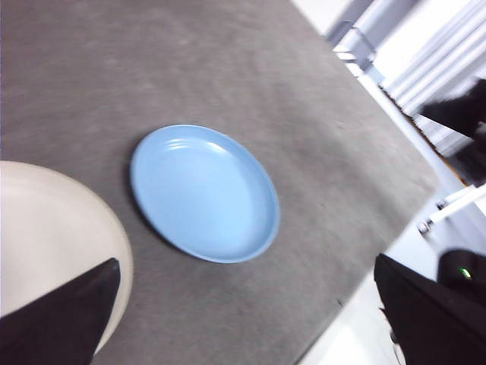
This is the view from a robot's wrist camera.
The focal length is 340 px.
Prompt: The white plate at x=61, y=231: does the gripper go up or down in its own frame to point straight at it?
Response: down

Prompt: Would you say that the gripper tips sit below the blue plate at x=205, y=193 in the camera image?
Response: yes

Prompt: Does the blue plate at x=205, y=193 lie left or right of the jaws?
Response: left

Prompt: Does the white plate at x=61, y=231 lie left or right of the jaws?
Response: left

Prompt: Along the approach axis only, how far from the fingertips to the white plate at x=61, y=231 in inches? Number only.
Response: 7.4

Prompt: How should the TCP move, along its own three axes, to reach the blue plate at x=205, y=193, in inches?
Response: 2.3 left; 3.9 down; 12.2 forward

